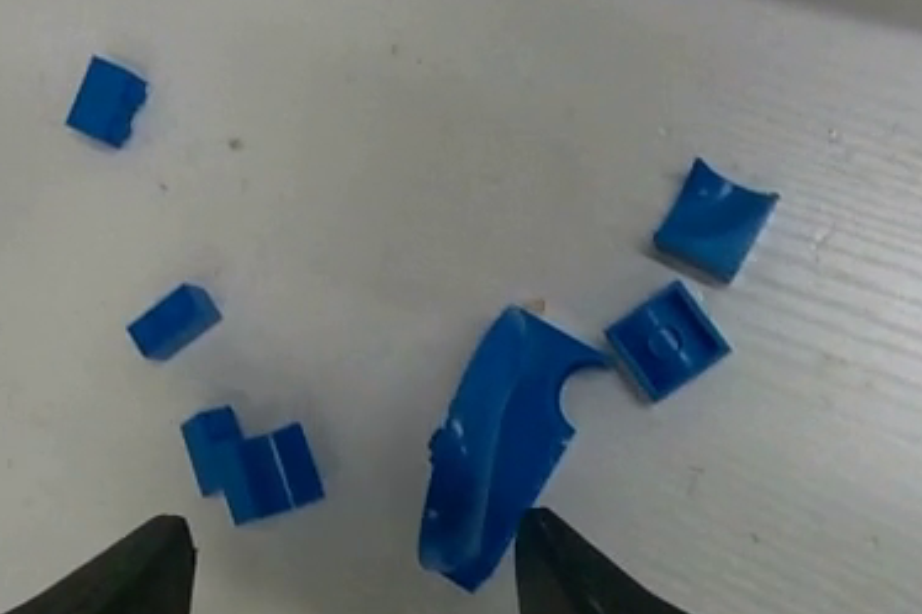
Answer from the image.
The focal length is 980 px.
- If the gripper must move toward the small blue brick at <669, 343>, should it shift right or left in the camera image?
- right
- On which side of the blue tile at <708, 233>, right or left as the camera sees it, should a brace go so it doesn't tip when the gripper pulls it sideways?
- left
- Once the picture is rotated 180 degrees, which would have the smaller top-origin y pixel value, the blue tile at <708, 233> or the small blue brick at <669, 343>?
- the small blue brick
